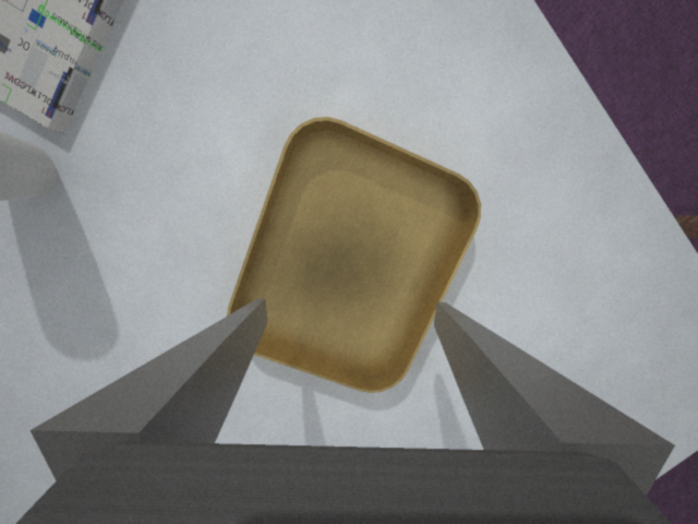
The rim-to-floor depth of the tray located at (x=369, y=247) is 20 millimeters.
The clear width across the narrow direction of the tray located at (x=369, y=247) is 140 millimeters.
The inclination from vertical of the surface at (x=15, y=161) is 8°.
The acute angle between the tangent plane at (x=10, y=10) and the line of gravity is 90°.
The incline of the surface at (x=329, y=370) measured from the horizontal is 89°.
